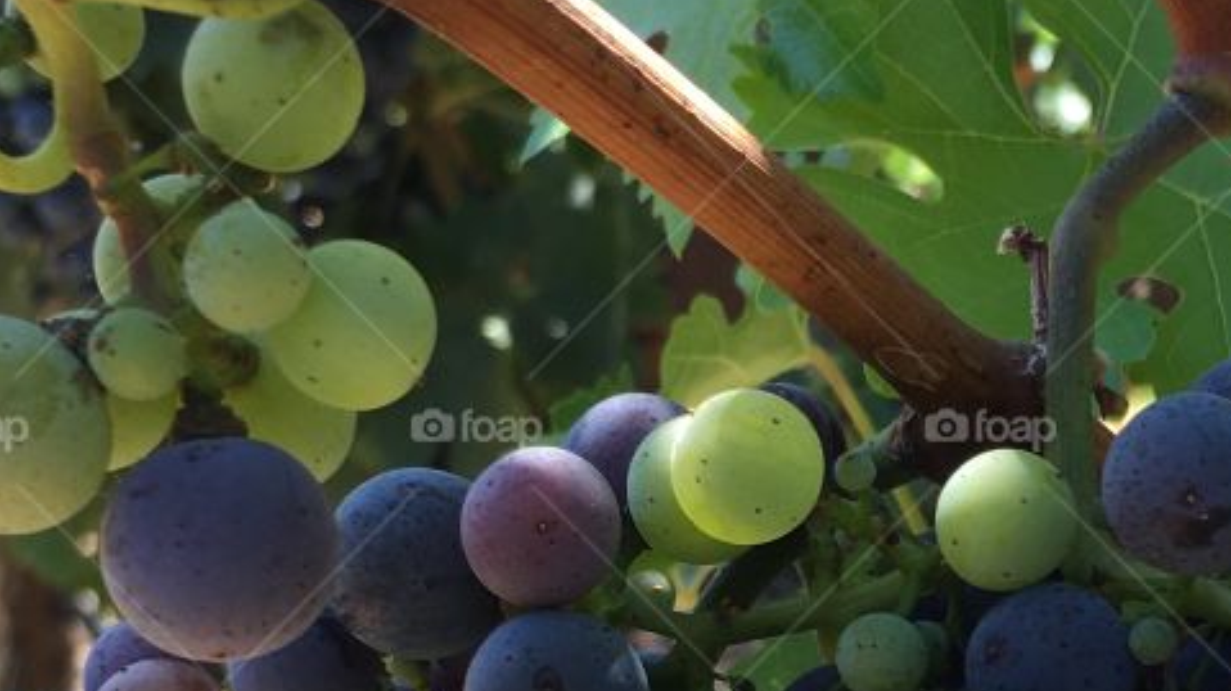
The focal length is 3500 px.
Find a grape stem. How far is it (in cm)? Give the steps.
Pixel: (1090, 250)
Edges: (1060, 476), (1183, 65)
Span in pixels = √((1183 - 1060)² + (476 - 65)²) = 429 px
Actual span ≈ 2.7 cm
Distance = focal length · actual span / span in pixels = 3500 · 2.7 / 429 = 22.0 cm
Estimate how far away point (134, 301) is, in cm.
19.9
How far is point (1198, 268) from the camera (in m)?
0.30
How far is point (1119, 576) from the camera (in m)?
0.22
